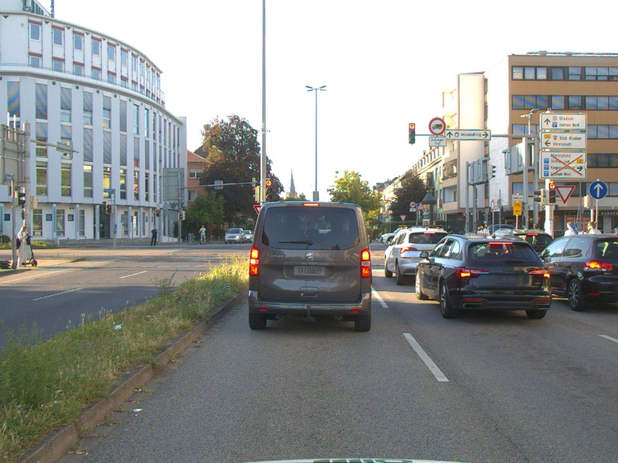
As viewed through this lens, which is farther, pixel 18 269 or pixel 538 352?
pixel 18 269

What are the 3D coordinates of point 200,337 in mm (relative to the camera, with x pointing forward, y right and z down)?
(8725, -1502, 1402)

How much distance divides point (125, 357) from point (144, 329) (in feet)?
6.33

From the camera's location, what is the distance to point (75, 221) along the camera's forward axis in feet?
216

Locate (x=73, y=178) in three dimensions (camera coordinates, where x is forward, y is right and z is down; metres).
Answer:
(64.06, -23.87, -5.15)

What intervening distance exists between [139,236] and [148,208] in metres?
4.46

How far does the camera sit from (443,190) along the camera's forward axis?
76848mm

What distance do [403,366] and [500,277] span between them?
375cm

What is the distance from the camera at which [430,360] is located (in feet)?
24.2

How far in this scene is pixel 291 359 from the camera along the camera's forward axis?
7259 millimetres

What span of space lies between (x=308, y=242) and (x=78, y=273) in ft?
52.2

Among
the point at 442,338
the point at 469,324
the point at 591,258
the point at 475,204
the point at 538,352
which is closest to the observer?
the point at 538,352

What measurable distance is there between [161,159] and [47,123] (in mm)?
18855

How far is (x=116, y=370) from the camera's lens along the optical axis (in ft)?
19.3

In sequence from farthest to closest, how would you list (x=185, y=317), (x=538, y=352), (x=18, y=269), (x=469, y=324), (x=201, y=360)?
(x=18, y=269), (x=469, y=324), (x=185, y=317), (x=538, y=352), (x=201, y=360)

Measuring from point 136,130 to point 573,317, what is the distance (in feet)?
220

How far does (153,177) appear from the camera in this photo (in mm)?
75708

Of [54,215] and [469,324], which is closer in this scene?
[469,324]

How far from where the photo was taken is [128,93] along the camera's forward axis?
69.6 meters

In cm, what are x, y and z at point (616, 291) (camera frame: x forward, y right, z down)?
(1152, 577, 108)

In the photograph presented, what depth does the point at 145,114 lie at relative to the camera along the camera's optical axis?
73793 mm

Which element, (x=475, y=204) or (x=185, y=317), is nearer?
(x=185, y=317)

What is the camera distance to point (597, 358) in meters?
7.51
